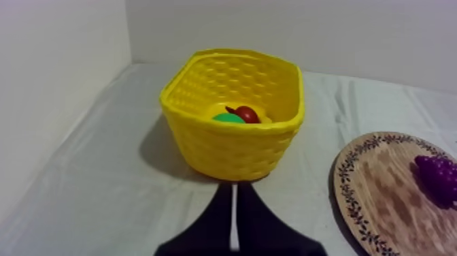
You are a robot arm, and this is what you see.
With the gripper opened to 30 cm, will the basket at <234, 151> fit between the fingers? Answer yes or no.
yes

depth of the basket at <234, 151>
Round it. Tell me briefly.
The depth is 32 cm.

